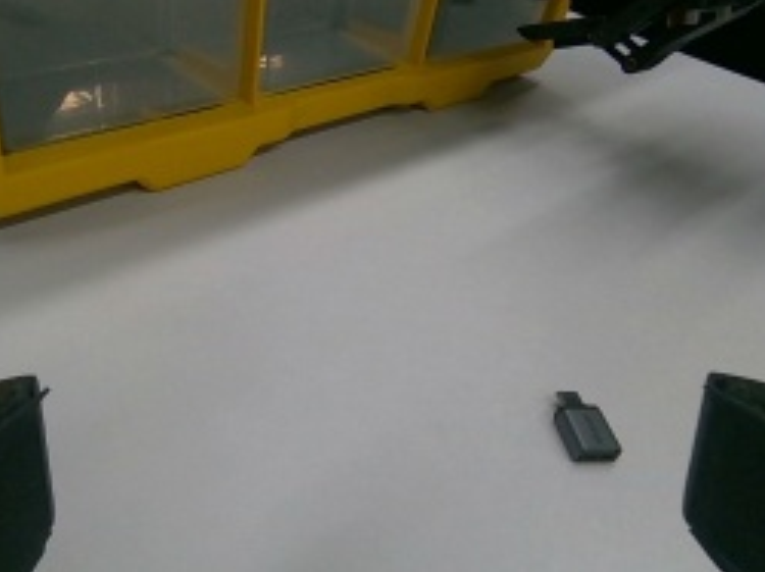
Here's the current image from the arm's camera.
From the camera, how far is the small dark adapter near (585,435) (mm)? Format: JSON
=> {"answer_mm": 204}
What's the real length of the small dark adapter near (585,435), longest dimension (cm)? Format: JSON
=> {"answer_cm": 2.5}
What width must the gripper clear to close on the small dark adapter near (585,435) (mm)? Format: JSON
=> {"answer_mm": 16}
